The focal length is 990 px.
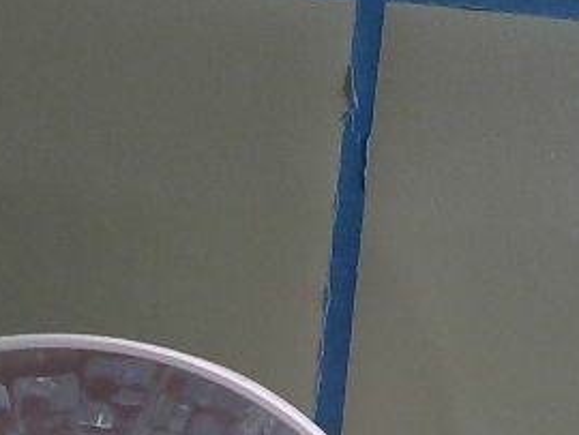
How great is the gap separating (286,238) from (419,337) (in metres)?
0.058

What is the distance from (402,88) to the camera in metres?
0.346

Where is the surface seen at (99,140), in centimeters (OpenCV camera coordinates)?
(-6.5, -2.7, 36.0)

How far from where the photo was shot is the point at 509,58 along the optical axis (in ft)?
1.120

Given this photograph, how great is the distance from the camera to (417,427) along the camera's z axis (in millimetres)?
348

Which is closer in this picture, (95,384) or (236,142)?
(95,384)

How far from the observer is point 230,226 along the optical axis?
13.96 inches

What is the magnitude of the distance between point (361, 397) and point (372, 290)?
0.125ft

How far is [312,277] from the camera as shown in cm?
35.1

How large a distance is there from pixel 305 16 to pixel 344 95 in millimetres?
31

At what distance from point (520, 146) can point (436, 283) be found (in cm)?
5.7

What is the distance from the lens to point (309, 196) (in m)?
0.351

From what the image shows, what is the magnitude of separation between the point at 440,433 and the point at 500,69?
0.131m

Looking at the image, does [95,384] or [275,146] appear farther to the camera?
[275,146]

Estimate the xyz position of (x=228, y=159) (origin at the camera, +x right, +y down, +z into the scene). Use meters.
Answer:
(-0.021, -0.020, 0.354)

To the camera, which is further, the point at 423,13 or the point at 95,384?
the point at 423,13

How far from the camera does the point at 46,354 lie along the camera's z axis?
0.944 feet

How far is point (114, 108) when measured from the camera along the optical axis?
1.177ft

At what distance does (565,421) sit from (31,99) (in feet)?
0.718

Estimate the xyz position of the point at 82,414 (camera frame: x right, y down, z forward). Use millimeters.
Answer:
(-61, 59, 308)

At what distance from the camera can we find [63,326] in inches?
14.27
